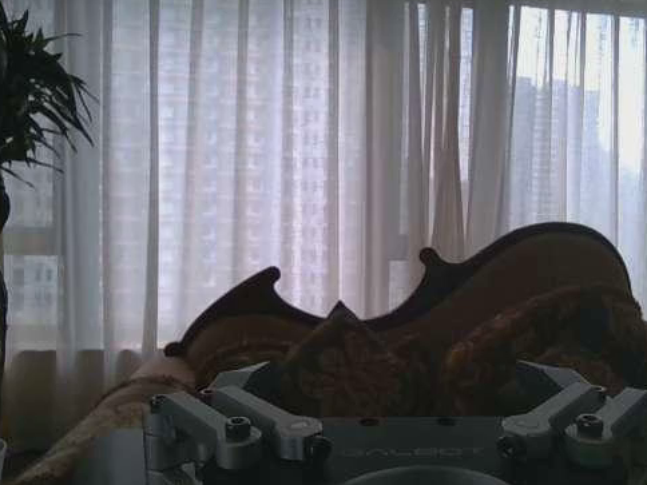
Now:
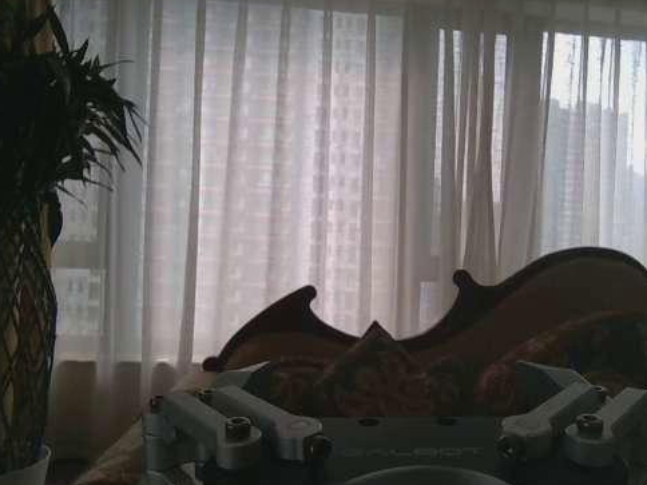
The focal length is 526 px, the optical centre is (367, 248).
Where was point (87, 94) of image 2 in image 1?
[30, 69]
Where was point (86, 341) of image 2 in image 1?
[44, 330]
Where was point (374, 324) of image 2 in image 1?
[339, 303]
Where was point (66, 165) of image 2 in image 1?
[9, 145]
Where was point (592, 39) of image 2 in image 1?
[559, 13]
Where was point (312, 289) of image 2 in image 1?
[275, 270]
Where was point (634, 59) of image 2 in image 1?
[600, 33]
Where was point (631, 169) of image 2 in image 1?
[598, 144]
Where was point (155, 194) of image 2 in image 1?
[113, 176]
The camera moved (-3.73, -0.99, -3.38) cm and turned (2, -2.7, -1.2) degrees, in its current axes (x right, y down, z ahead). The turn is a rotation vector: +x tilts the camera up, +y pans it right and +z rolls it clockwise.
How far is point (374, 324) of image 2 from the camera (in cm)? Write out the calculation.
Same point in image 1: (339, 303)
Lens distortion: small
Corrected for the turn = (339, 303) rotated by (-2, 2.7, 1.2) degrees = (362, 321)
Shift in x = 362 - 374 = -12 px
Pixels from centre = 362 - 367 = -5 px
Depth = (focal length · move right - pixels from centre · move ahead) / shift = (526 · (-3.73) - (-5) · (-3.38)) / (-12) = (-1961.98 - 16.9) / (-12) = -1978.88 / (-12) = 164.9 cm
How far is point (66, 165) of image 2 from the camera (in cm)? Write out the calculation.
Same point in image 1: (9, 145)
Lens distortion: small
Corrected for the turn = (9, 145) rotated by (-2, 2.7, 1.2) degrees = (48, 160)
Shift in x = 48 - 66 = -18 px
Pixels from centre = 48 - 367 = -319 px
Depth = (focal length · move right - pixels from centre · move ahead) / shift = (526 · (-3.73) - (-319) · (-3.38)) / (-18) = (-1961.98 - 1078.22) / (-18) = -3040.2 / (-18) = 168.9 cm
